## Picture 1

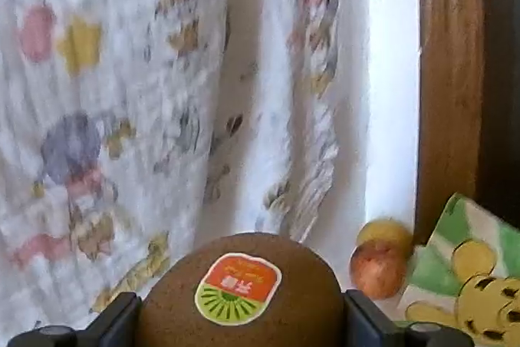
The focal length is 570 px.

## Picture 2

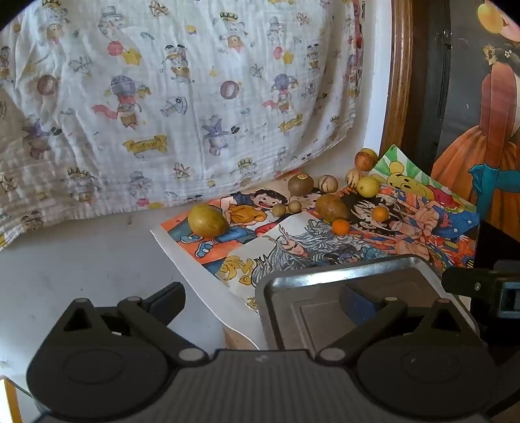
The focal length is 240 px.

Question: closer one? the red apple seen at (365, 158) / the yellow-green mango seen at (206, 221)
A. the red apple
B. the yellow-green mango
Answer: B

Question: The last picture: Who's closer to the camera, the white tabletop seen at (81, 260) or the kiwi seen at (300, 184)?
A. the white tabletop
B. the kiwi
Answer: A

